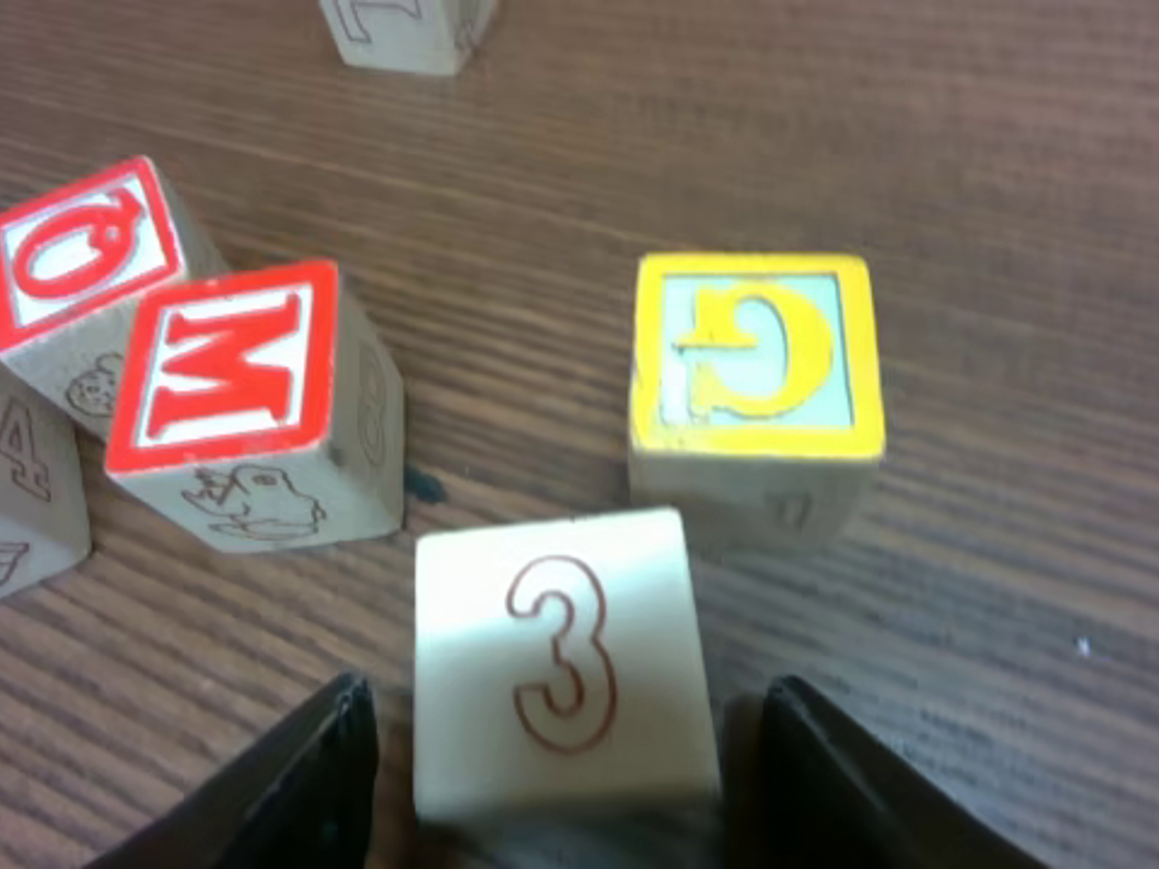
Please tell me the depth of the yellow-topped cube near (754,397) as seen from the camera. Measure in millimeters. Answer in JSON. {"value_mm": 93}
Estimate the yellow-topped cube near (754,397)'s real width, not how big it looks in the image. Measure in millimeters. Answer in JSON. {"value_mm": 29}
